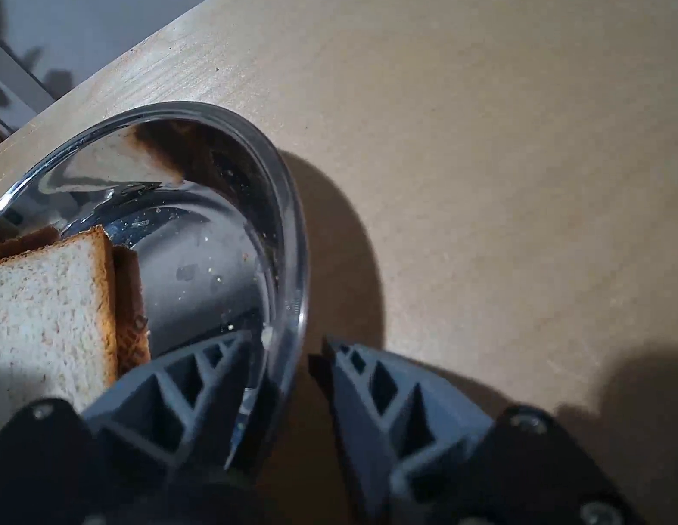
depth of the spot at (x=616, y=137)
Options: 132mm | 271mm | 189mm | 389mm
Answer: 132mm
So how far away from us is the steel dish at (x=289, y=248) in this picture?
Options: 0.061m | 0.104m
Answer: 0.104m
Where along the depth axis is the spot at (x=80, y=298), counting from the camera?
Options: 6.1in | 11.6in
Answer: 6.1in
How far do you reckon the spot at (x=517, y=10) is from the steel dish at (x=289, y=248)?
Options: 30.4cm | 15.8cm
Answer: 15.8cm
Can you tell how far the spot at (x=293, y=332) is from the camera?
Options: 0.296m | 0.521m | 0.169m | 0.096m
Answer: 0.096m
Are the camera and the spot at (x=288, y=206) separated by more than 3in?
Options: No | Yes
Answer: Yes
